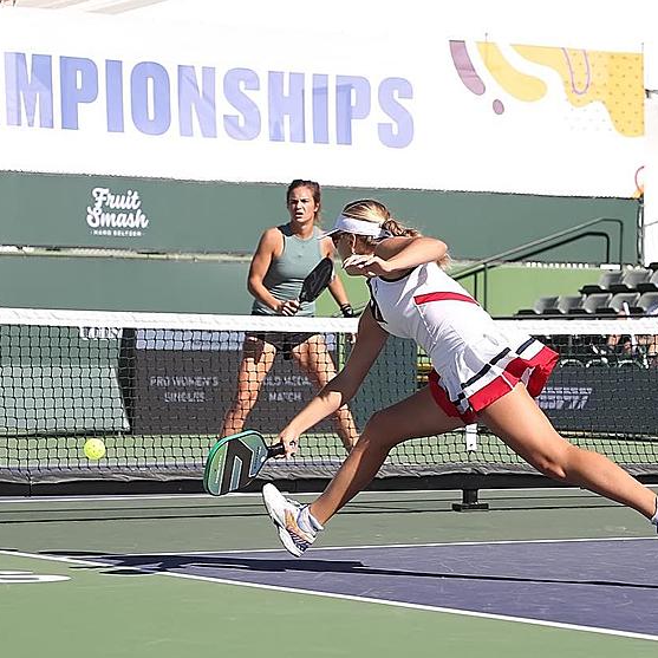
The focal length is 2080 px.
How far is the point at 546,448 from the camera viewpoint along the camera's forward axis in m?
7.87

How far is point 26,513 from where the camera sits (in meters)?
12.0

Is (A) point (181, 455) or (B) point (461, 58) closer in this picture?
(A) point (181, 455)

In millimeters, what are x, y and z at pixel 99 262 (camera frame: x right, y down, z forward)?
(-2359, -681, 21365)

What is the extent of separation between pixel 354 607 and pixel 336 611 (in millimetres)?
127

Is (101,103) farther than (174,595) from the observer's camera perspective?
Yes

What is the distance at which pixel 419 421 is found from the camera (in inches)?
326

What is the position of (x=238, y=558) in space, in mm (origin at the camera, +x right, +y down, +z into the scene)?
(-414, 1044, 9444)

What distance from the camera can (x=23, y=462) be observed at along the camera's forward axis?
16.4 meters

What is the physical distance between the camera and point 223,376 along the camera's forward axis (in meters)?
19.4

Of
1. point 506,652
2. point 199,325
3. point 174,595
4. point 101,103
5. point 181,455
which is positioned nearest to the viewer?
point 506,652

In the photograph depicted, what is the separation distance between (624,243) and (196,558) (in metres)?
16.3

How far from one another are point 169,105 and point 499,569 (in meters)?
13.6

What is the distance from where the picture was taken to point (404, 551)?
32.2 feet

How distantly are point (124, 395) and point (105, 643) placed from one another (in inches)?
534

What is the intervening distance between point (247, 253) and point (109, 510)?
1038 cm

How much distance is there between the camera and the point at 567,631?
6909 millimetres

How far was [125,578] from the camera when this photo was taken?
335 inches

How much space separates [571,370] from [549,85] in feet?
18.7

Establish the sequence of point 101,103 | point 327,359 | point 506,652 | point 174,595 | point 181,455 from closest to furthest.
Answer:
point 506,652 < point 174,595 < point 327,359 < point 181,455 < point 101,103

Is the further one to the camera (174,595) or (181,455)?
(181,455)

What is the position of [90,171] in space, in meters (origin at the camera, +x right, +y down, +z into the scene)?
(-2.46, -1.62, 21.44)

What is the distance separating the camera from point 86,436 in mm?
18663
